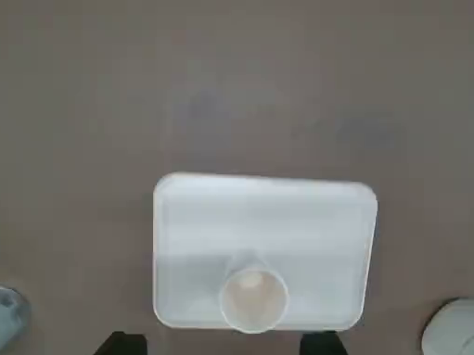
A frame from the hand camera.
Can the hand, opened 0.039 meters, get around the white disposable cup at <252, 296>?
No.
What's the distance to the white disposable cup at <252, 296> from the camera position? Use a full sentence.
The white disposable cup at <252, 296> is at a depth of 510 millimeters.
